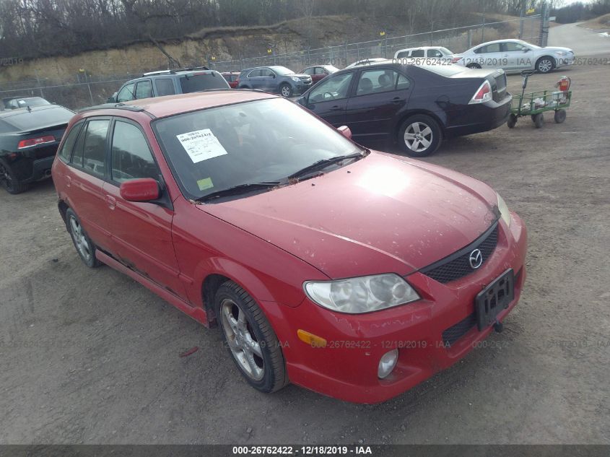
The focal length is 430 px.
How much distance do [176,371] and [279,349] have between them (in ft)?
3.32

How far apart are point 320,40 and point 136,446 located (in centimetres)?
5182

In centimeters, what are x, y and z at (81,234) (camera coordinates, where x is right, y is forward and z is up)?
(-244, 471, -6)

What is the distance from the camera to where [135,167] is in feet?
10.8

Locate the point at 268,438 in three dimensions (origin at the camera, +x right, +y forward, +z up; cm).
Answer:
(-20, 238, -116)

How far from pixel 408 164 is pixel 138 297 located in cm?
274

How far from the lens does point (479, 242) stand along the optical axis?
2457mm

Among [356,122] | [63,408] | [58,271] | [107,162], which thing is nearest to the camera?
[63,408]

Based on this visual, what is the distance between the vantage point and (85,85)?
2805cm

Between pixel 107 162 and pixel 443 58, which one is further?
pixel 443 58

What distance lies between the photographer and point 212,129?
326 cm

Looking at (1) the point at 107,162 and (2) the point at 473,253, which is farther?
(1) the point at 107,162

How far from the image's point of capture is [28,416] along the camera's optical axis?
2768 mm

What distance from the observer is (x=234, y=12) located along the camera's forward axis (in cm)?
4731

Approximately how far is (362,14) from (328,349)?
2347 inches

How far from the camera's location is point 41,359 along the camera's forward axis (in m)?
3.34

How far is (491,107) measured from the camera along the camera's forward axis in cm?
685

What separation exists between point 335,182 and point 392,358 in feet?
4.17

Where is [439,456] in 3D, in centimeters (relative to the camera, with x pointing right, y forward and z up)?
(67, 215, -114)

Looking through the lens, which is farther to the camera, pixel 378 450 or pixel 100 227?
pixel 100 227

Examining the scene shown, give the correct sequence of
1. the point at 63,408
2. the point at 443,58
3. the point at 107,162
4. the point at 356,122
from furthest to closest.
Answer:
the point at 443,58 > the point at 356,122 > the point at 107,162 > the point at 63,408

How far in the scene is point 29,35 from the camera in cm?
3828

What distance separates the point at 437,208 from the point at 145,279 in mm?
2404
